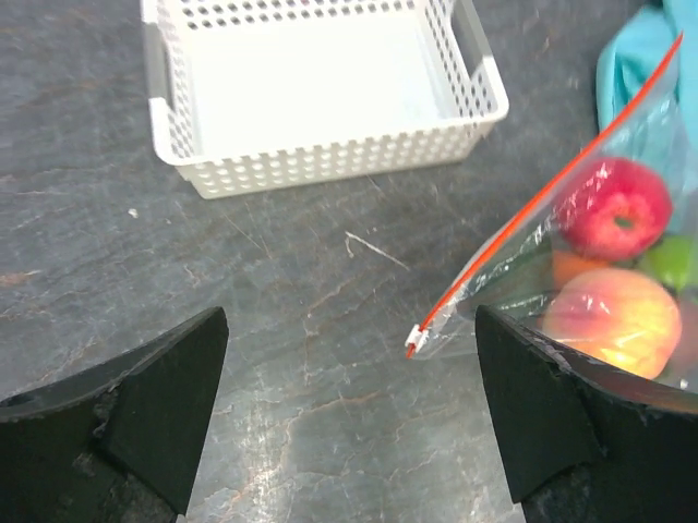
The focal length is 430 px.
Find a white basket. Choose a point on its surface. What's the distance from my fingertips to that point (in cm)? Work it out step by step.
Where the fingertips would meet: at (348, 315), depth ≈ 14.9 cm
White basket: at (277, 93), depth ≈ 44.4 cm
Ahead = object depth - fingertip depth = 44.4 - 14.9 = 29.5 cm
Right of the fingertips ≈ -7.9 cm
Down from the fingertips ≈ -19.5 cm
Straight-line distance = √(ahead² + right² + down²) = √(29.5² + (-7.9)² + (-19.5)²) = 36.2 cm
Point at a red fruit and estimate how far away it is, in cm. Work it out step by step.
Pixel: (614, 207)
Opposite edges: (583, 254), (642, 166)
Size in pixels = √((642 - 583)² + (254 - 166)²) = 106 px
Actual size ≈ 7.6 cm
Distance = focal length × actual size / size in pixels = 430 × 7.6 / 106 = 30.8 cm
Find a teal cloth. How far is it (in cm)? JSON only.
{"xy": [638, 48], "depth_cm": 45.7}
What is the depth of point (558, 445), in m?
0.088
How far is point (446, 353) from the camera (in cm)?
37.9
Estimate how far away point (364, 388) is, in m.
0.365
